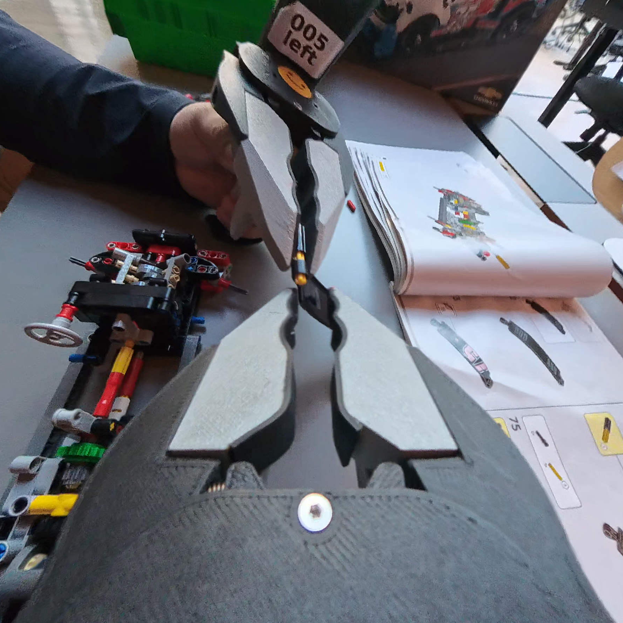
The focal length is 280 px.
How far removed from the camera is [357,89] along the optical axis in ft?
1.691

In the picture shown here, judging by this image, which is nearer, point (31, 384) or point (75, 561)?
point (75, 561)

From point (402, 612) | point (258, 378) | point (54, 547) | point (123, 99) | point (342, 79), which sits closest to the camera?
point (402, 612)

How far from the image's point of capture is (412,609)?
0.038m

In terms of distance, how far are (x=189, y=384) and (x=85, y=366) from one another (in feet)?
0.482

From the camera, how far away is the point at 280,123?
0.523ft

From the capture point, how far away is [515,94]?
9.442 feet

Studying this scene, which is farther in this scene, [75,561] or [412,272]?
[412,272]

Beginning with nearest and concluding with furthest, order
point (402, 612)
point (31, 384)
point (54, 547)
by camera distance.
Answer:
point (402, 612) < point (54, 547) < point (31, 384)

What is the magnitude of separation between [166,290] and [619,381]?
35.0 cm

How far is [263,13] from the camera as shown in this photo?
1.241 ft

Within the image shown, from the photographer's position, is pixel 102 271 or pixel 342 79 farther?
pixel 342 79

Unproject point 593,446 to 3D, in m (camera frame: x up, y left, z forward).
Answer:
(-0.096, -0.199, 0.195)

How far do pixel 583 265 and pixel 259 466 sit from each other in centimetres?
31.8

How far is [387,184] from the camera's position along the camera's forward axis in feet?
1.083

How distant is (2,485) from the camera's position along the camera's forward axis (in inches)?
5.74

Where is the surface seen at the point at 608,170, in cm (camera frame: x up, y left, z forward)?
(14.1, -30.1, 28.8)

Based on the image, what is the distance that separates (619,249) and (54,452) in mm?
566

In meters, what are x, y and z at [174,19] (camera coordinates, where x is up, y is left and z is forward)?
(0.397, 0.186, 0.400)

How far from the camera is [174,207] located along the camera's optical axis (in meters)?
0.282

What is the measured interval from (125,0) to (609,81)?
258.1cm

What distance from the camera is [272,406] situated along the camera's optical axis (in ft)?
0.241

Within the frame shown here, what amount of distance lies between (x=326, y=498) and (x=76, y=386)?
191 millimetres
